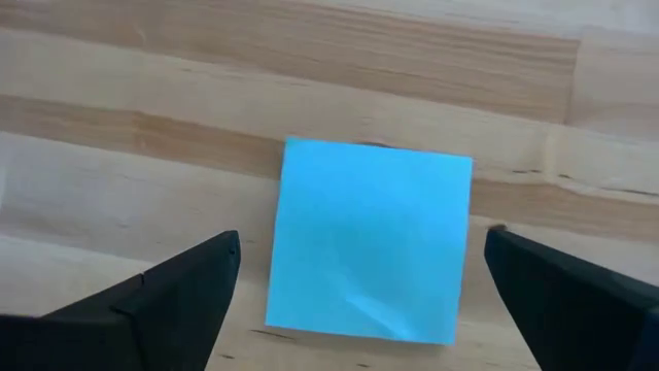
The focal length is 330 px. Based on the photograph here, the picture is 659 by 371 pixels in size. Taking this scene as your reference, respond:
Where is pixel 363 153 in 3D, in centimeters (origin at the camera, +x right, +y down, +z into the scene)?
(1.2, -1.4, 13.7)

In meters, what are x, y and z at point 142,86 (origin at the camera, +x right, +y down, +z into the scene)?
(-0.083, -0.043, 0.143)

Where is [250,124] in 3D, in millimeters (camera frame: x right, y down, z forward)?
(-36, -26, 142)

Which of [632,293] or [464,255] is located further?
[464,255]

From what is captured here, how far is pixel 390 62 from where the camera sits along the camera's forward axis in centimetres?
14.1

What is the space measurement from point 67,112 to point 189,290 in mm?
121

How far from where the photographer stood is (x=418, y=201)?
135 millimetres

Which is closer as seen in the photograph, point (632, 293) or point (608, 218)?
point (632, 293)

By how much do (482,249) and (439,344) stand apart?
4.3 centimetres

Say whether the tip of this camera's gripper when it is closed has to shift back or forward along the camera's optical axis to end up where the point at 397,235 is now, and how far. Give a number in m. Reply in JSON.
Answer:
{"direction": "forward", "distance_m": 0.026}

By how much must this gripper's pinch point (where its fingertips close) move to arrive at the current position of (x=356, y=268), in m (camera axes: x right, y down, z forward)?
(-0.002, 0.015, 0.026)

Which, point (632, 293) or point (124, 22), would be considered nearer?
point (632, 293)

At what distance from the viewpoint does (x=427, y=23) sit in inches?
5.53

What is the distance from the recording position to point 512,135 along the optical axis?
0.139 metres

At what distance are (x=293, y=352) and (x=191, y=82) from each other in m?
0.123

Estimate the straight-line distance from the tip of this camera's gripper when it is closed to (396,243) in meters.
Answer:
0.030

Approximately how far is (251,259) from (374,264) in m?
0.051

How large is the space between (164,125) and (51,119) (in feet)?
0.164

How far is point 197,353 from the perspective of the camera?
0.262ft

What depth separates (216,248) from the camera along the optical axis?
90mm

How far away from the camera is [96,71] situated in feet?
0.472

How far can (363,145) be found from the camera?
14.1 cm

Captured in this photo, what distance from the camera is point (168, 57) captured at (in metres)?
0.143

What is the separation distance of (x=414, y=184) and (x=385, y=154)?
0.017m

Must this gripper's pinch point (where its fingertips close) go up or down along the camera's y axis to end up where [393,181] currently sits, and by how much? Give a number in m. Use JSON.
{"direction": "up", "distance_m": 0.020}
